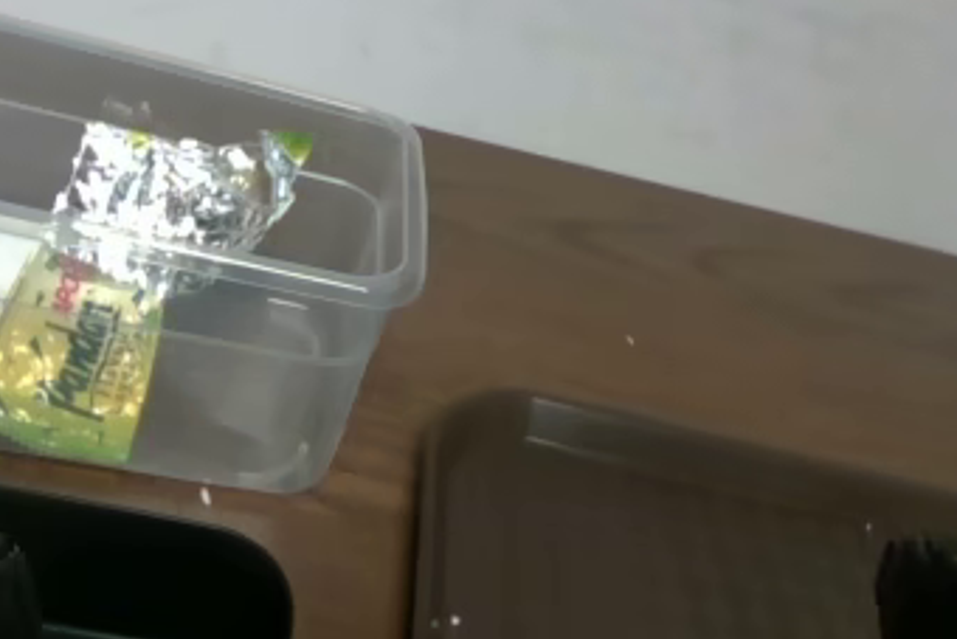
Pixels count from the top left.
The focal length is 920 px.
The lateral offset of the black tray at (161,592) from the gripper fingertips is 8.0 centimeters to the left.
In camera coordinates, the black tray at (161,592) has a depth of 25.0 centimeters.
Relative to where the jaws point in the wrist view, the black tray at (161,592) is 12.1 centimeters down.
